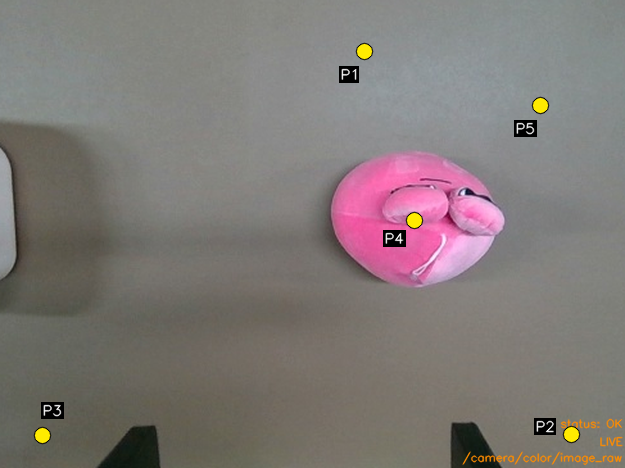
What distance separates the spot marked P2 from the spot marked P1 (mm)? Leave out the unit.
594
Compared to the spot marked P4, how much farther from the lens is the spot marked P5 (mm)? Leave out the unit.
151
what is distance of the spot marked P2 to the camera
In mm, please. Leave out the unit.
671
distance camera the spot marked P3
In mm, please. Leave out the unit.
740
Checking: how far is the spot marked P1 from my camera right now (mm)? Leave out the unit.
613
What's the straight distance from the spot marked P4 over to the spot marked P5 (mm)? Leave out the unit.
283
